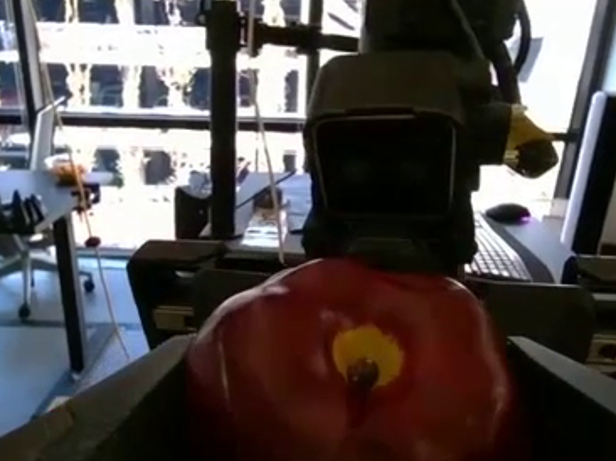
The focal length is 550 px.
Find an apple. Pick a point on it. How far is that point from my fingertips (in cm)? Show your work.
Where the fingertips would meet: at (346, 358), depth ≈ 11.0 cm
Apple: at (361, 439), depth ≈ 8.0 cm
Forward = object depth − fingertip depth = 8.0 − 11.0 = -3.0 cm
Right of the fingertips ≈ -0.1 cm
Down from the fingertips ≈ 0.7 cm
Distance = √(forward² + right² + down²) = √((-3.0)² + (-0.1)² + 0.7²) = 3.1 cm
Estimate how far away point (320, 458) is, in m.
0.08
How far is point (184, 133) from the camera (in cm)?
327.5
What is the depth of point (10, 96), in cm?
316.9
